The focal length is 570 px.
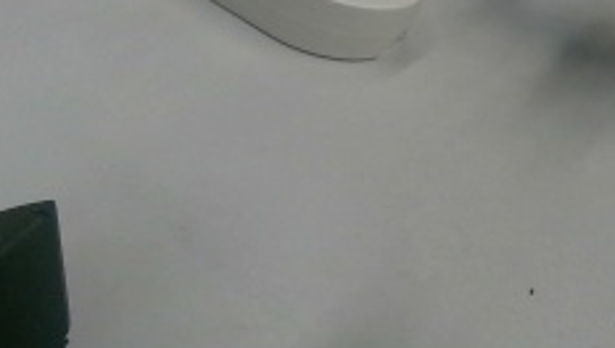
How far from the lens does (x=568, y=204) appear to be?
0.256m

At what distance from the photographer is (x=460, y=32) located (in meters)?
0.337

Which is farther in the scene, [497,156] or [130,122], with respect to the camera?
[497,156]

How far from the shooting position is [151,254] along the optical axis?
0.178 m

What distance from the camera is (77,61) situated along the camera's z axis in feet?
0.751

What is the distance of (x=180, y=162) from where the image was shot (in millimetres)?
208

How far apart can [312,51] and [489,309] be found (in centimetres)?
14.2

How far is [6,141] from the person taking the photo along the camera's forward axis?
19.2 centimetres

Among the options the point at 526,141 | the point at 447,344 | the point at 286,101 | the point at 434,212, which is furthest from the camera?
the point at 526,141

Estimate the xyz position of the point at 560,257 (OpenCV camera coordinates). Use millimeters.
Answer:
(101, 33, 231)

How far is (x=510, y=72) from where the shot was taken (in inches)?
12.64

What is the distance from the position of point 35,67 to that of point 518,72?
248 millimetres

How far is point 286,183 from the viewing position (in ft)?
0.707

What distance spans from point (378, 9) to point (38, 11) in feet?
0.493

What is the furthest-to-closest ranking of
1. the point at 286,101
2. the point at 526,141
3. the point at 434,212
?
the point at 526,141
the point at 286,101
the point at 434,212

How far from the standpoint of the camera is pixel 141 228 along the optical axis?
184mm

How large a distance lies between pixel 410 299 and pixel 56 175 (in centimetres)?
12.6

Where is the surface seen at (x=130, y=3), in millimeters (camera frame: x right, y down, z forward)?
(-83, -80, 266)

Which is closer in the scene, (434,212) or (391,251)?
(391,251)

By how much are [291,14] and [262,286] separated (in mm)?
137

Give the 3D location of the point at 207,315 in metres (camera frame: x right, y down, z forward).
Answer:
(-0.030, 0.042, 0.170)

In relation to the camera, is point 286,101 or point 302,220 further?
point 286,101

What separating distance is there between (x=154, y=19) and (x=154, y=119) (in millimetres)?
68
